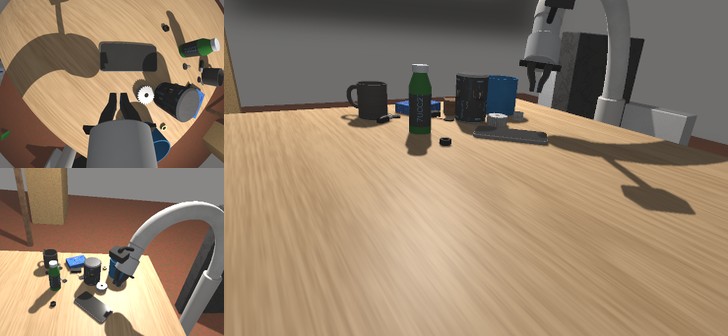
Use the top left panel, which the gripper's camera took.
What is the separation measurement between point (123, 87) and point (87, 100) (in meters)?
0.097

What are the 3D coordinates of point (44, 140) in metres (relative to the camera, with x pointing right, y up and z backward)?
(-1.092, -0.917, -1.162)

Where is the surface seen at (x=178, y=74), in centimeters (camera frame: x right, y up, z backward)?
(20.3, 2.7, -25.8)

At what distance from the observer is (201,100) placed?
0.833 ft

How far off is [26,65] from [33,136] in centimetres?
168.5

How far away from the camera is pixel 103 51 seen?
0.750 feet

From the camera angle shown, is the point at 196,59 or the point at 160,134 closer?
the point at 160,134

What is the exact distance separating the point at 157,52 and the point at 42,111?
1.240 feet

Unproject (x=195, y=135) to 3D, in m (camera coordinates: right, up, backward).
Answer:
(1.757, -1.094, -1.369)

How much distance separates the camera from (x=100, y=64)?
23.2cm

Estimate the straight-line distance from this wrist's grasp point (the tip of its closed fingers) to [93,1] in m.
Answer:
0.271

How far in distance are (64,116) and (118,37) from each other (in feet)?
0.851

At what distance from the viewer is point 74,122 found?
0.837ft

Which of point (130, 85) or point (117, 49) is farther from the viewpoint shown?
point (130, 85)

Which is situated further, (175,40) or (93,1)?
(175,40)

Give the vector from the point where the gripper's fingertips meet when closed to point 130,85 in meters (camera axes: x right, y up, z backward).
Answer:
(0.037, 0.020, -0.090)

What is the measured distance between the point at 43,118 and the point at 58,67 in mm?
167

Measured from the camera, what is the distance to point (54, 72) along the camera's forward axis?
0.234 m

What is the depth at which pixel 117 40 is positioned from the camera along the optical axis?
9.26 inches

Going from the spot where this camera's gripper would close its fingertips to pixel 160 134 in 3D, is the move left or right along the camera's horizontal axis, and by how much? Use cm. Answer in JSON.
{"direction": "right", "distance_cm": 11.0}

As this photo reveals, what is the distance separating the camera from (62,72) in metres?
0.236

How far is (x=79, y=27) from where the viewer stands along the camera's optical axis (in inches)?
8.82

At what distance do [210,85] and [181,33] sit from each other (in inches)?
8.35

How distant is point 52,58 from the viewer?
22.9 centimetres
